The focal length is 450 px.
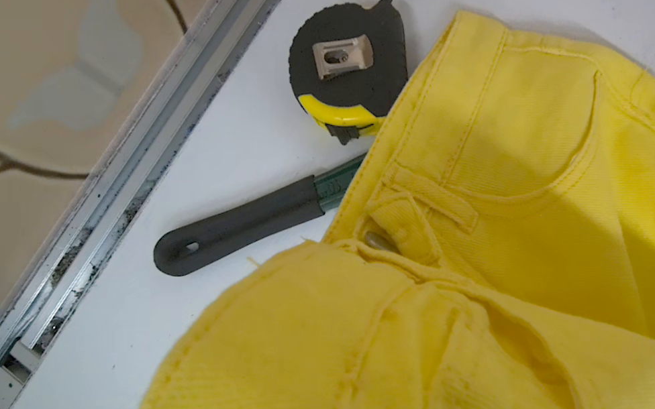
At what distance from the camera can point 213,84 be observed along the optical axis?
340 millimetres

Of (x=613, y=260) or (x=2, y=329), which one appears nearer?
(x=613, y=260)

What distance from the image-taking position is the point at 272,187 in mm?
291

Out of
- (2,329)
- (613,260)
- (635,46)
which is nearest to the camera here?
(613,260)

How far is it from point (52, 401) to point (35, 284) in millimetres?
92

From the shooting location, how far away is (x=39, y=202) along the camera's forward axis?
34.8 cm

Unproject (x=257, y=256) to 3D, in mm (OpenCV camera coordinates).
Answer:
(-40, 31, 287)

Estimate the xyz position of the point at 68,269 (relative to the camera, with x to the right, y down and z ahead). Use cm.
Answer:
(-16.7, 4.2, 33.1)

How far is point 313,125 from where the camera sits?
29.2 cm

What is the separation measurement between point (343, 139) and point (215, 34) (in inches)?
5.88

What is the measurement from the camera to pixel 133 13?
1.088 ft

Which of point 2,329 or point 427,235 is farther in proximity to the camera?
point 2,329

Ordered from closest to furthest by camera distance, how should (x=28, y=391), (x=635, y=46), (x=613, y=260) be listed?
(x=613, y=260) < (x=635, y=46) < (x=28, y=391)

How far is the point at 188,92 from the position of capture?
13.89 inches

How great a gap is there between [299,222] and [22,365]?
0.213m

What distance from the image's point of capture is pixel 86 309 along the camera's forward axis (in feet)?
1.003

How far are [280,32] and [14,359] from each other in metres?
0.270

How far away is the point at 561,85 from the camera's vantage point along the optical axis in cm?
24.7

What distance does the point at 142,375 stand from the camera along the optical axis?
29.0cm

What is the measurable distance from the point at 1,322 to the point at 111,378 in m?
0.119

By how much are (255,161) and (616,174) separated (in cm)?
21.7

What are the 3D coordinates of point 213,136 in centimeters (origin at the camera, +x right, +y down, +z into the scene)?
(-6.9, -3.9, 30.7)
